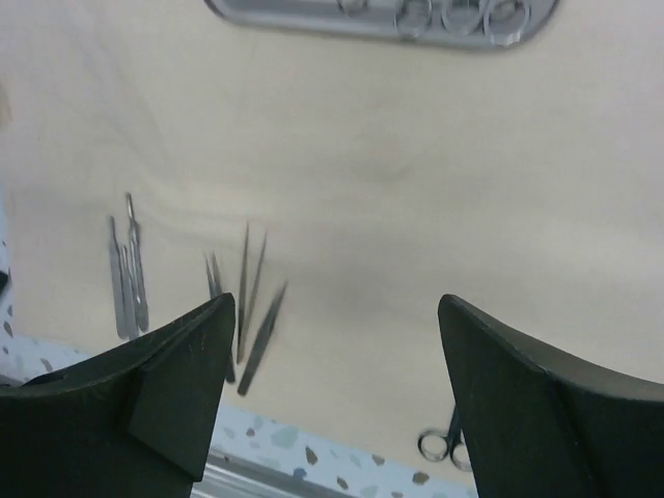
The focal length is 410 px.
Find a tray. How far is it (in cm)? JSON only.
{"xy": [475, 25], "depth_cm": 25.8}
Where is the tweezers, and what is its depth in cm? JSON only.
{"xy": [213, 272], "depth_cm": 36.0}
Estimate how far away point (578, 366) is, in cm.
8.2
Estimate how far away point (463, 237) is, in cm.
29.3
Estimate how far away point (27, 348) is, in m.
0.457
